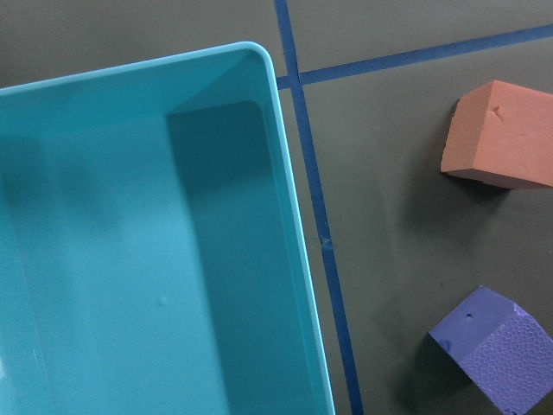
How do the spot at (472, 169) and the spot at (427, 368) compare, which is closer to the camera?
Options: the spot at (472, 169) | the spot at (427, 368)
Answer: the spot at (472, 169)
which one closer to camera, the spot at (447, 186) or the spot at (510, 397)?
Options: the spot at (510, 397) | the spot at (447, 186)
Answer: the spot at (510, 397)
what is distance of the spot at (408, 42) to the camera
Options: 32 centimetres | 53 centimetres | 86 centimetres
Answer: 32 centimetres
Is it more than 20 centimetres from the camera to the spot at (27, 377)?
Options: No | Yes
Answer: Yes
